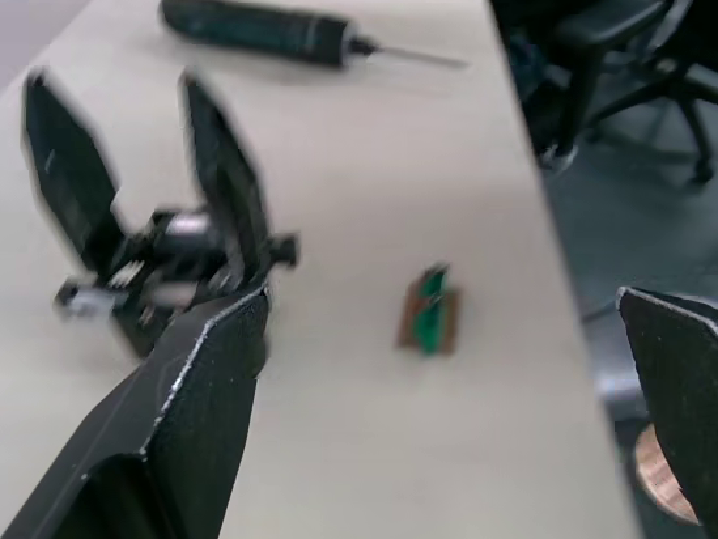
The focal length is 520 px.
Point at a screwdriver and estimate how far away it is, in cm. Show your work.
Pixel: (298, 35)
Endpoints: (307, 61), (316, 14)
Size in pixels = √((316 - 307)² + (61 - 14)²) = 48 px
Real size ≈ 3.9 cm
Distance from the camera = focal length · real size / size in pixels = 520 · 3.9 / 48 = 42.2 cm
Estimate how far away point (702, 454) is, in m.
0.074
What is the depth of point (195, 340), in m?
0.071
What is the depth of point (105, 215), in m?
0.185
